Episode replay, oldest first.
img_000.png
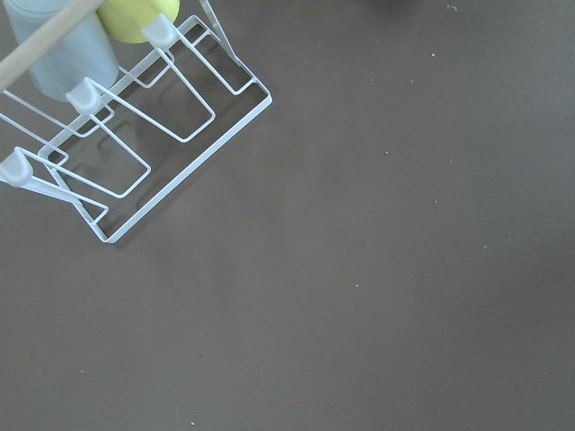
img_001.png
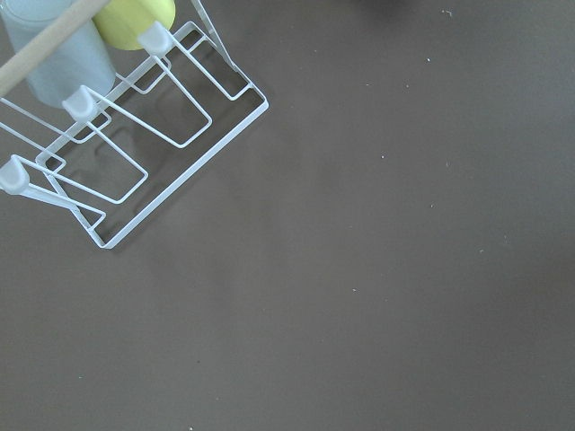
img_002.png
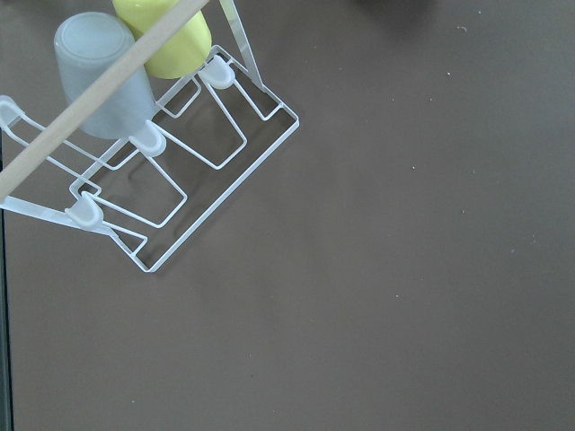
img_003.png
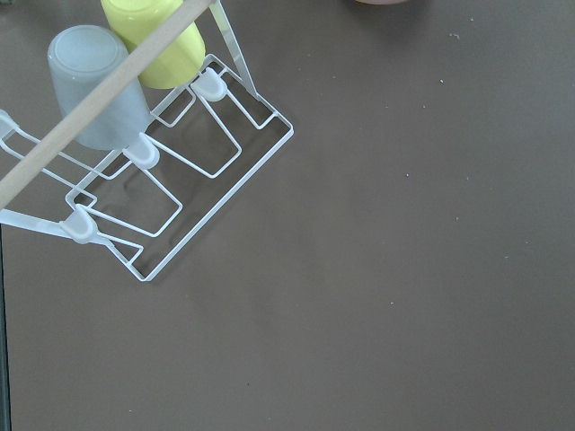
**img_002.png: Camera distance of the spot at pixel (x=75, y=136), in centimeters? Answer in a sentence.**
Its depth is about 47.0 centimetres.

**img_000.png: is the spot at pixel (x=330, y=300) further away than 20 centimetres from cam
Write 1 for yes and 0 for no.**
1

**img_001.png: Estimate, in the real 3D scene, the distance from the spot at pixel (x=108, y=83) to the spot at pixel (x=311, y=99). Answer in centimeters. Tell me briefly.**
Estimated: 19.4 centimetres.

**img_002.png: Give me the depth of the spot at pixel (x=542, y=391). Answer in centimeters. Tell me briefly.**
Close to 38.9 centimetres.

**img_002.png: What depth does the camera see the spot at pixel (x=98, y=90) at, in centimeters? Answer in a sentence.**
That's 28.8 centimetres.

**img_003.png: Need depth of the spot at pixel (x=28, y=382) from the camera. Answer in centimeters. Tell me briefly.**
43.6 centimetres or so.

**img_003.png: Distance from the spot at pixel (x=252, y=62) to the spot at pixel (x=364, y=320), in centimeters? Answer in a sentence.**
The distance is about 30.5 centimetres.

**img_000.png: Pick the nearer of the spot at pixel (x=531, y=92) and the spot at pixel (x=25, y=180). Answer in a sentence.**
It looks like the spot at pixel (x=25, y=180) is nearer.

